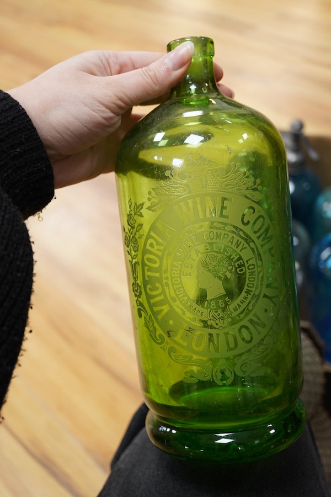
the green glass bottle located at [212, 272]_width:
10 centimetres.
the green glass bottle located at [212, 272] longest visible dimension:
26 centimetres.
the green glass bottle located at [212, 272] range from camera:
50 centimetres.
